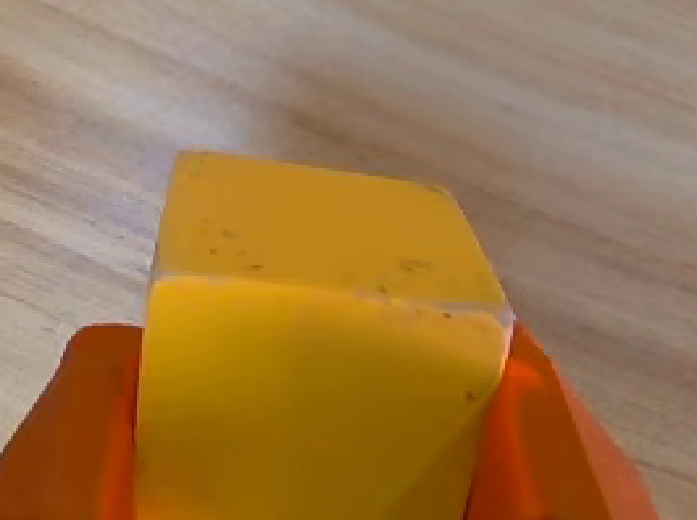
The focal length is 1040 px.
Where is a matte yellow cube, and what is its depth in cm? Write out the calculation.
Position in the image: (330, 321)
Edges: (142, 350), (491, 394)
Size in pixels = √((491 − 142)² + (394 − 350)²) = 352 px
Actual size ≈ 4.2 cm
Depth = focal length × actual size / size in pixels = 1040 × 4.2 / 352 = 12.4 cm
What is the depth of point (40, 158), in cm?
21.5
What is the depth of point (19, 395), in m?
0.231
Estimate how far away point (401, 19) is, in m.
0.200
